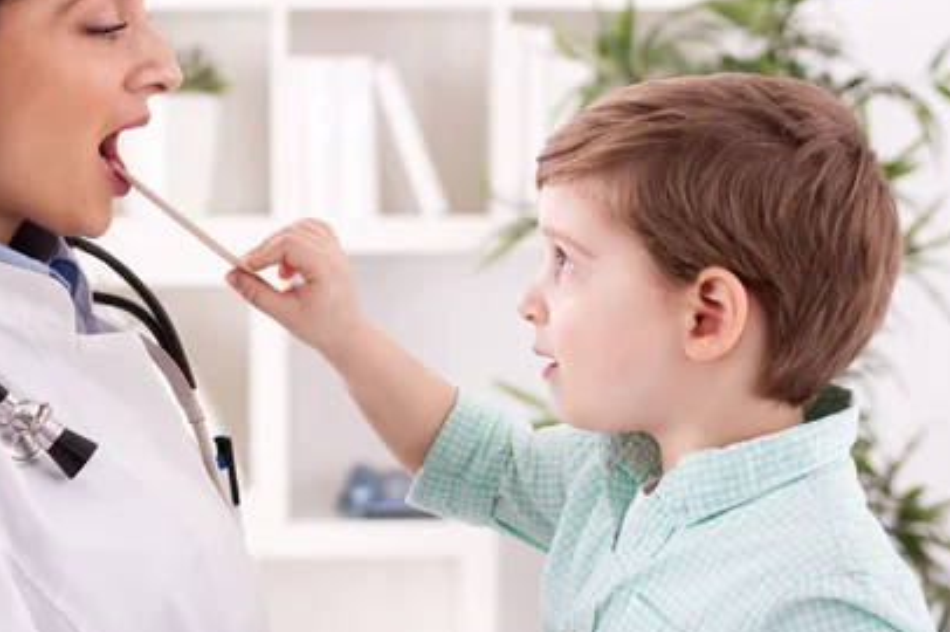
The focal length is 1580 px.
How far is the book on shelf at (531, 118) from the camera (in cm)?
261.9
